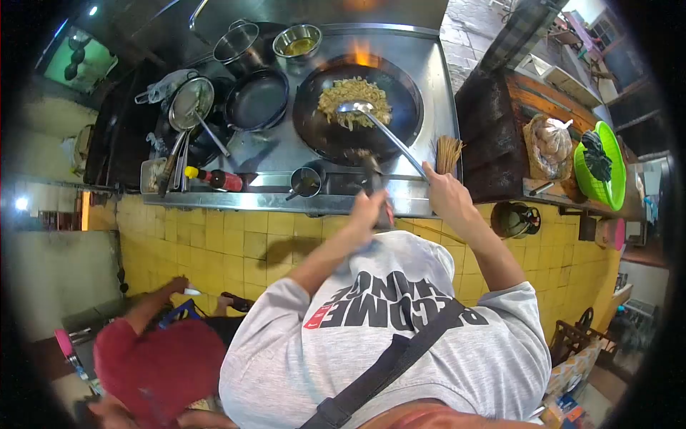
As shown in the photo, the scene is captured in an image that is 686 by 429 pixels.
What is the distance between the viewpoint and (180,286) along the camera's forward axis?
0.772 meters

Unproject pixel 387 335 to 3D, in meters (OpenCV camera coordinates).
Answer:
(0.052, 0.131, 0.203)

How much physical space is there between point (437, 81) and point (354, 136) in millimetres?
443

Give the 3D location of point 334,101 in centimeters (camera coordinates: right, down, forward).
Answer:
(-1.3, -34.8, 63.5)

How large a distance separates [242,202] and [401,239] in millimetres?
584

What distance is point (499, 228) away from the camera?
1.145 m

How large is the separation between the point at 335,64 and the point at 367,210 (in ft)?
1.728

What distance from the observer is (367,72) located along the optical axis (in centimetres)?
62.3

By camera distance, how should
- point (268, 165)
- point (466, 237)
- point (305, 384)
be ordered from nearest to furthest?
1. point (305, 384)
2. point (466, 237)
3. point (268, 165)

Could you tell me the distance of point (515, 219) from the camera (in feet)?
3.423

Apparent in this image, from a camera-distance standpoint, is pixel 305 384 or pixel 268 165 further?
pixel 268 165

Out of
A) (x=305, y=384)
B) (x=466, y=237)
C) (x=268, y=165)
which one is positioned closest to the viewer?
(x=305, y=384)

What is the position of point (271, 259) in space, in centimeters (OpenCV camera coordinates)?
(-45.2, 31.7, 140.6)

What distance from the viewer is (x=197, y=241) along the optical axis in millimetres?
1527

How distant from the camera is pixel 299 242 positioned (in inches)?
55.31

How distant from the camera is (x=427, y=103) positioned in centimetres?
71.1

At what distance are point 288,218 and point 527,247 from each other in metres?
1.538

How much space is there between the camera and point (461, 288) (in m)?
1.257

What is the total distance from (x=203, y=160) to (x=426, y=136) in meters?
0.882

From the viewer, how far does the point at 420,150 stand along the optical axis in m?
0.711

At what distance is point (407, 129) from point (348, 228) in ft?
1.332
